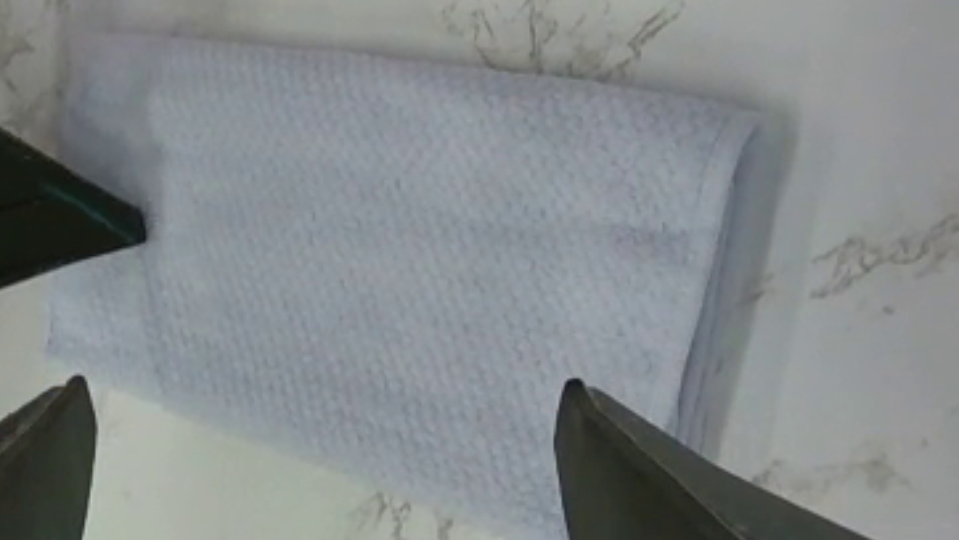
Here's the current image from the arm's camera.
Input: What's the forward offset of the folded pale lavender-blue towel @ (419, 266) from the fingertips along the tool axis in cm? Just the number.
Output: 13.5
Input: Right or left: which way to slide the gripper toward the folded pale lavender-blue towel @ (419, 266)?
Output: right
